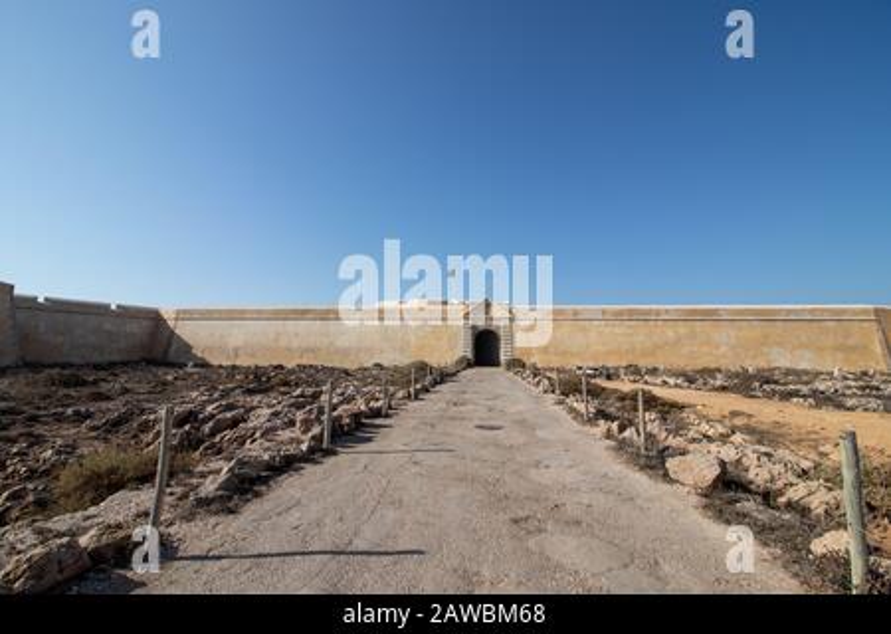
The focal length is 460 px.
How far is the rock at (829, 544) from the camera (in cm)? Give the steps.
Edge pixels: (810, 543), (849, 542)
Real size ≈ 33.1 cm
Size in the image = sqrt((849 - 810)^2 + (543 - 542)^2) = 39 px
Distance from the camera = focal length * real size / size in the image = 460 * 33.1 / 39 = 390.4 cm
